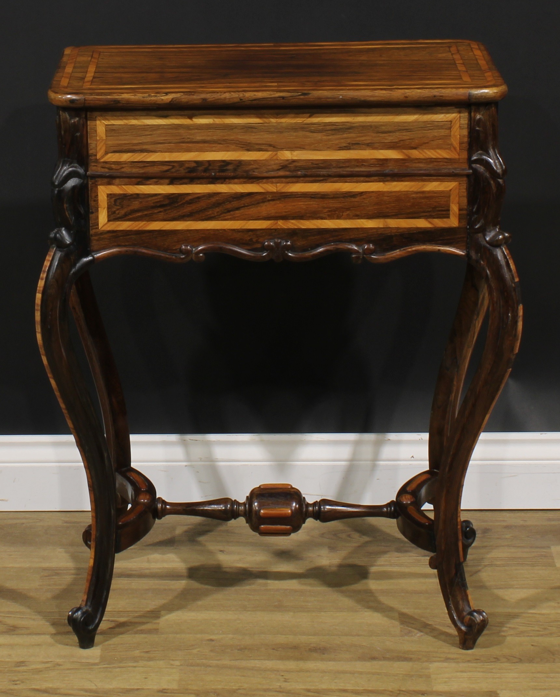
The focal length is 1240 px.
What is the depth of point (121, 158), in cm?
148.3
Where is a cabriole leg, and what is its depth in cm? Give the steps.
Pixel: (468, 415)
Opposite edges: (460, 643), (482, 236)
Size in the image = √((482 − 460)² + (643 − 236)²) = 408 px
Actual size ≈ 54.6 cm
Distance from the camera = focal length × actual size ÷ size in the image = 1240 × 54.6 ÷ 408 = 165.9 cm
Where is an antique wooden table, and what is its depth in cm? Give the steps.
Pixel: (280, 204)
Opposite edges: (271, 535), (284, 45)
Size in the image = √((284 − 271)² + (535 − 45)²) = 490 px
Actual size ≈ 59.2 cm
Distance from the camera = focal length × actual size ÷ size in the image = 1240 × 59.2 ÷ 490 = 149.8 cm
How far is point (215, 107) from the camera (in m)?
1.461
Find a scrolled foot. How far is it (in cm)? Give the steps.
Pixel: (83, 626)
Opposite edges: (77, 607), (90, 648)
Size in the image = √((90 − 77)² + (648 − 607)²) = 43 px
Actual size ≈ 5.8 cm
Distance from the camera = focal length × actual size ÷ size in the image = 1240 × 5.8 ÷ 43 = 167.3 cm
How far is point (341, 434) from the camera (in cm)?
200.8
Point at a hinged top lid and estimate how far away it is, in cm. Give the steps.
Pixel: (276, 76)
Opposite edges: (52, 83), (496, 72)
Size in the image = √((496 − 52)² + (83 − 72)²) = 444 px
Actual size ≈ 53.6 cm
Distance from the camera = focal length × actual size ÷ size in the image = 1240 × 53.6 ÷ 444 = 149.7 cm
